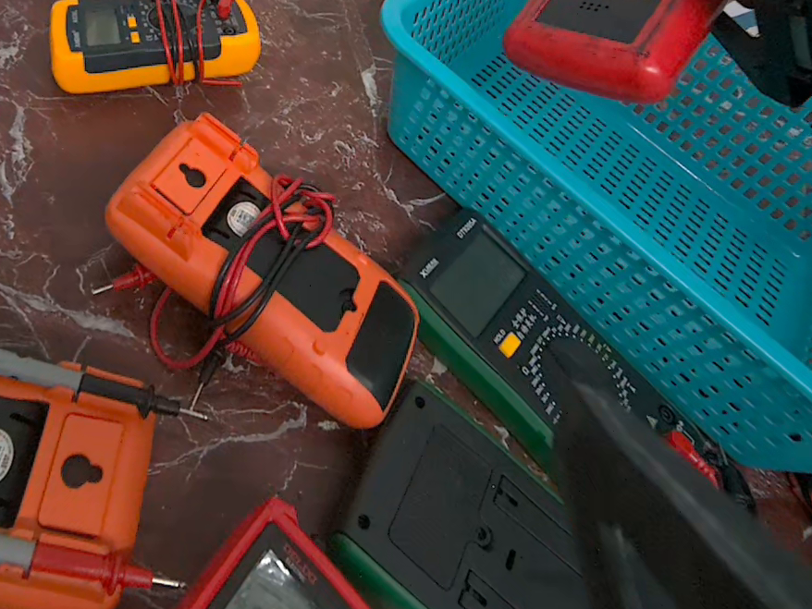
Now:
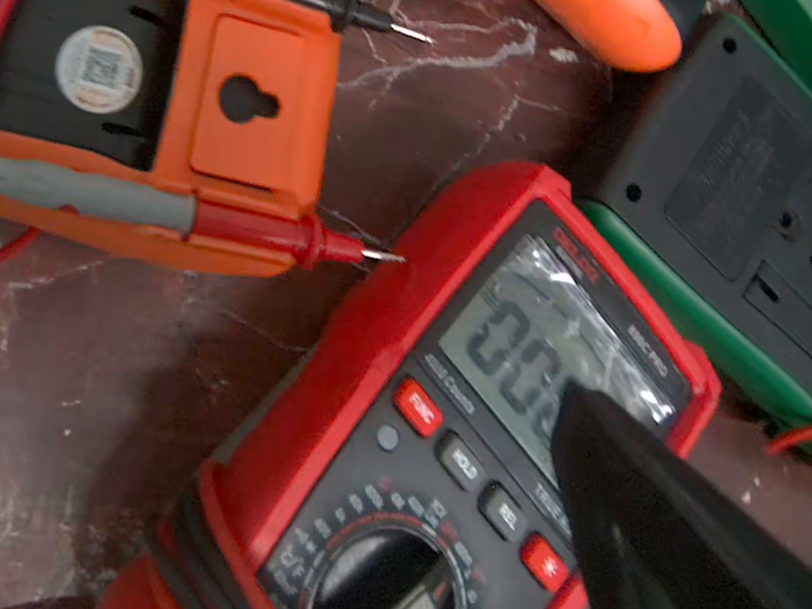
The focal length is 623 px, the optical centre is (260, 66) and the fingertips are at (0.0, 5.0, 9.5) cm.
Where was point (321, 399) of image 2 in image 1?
out of view
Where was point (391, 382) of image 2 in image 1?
out of view
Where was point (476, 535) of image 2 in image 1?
out of view
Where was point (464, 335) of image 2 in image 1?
out of view
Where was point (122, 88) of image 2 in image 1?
out of view
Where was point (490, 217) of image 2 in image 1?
[237, 540]
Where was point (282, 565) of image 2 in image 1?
out of view
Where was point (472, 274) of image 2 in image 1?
[223, 586]
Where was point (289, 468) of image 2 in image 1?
out of view
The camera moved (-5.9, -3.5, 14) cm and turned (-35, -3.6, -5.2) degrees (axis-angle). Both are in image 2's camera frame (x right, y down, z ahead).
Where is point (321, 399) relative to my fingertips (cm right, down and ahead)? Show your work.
Same point in image 1: out of view, so can't triangulate
Estimated depth ≈ 15.3 cm
Right of the camera ≈ 1.5 cm
Down from the camera ≈ 7.7 cm
Offset = (right, down, depth) − fingertips = (1.5, 7.7, 15.3) − (0.0, 5.0, 9.5) = (1.5, 2.7, 5.8) cm
Between the fingers? no
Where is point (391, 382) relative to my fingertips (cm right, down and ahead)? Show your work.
Same point in image 1: out of view, so can't triangulate
Estimated depth ≈ 14.9 cm
Right of the camera ≈ 3.1 cm
Down from the camera ≈ 7.1 cm
Offset = (right, down, depth) − fingertips = (3.1, 7.1, 14.9) − (0.0, 5.0, 9.5) = (3.1, 2.1, 5.4) cm
Between the fingers? no
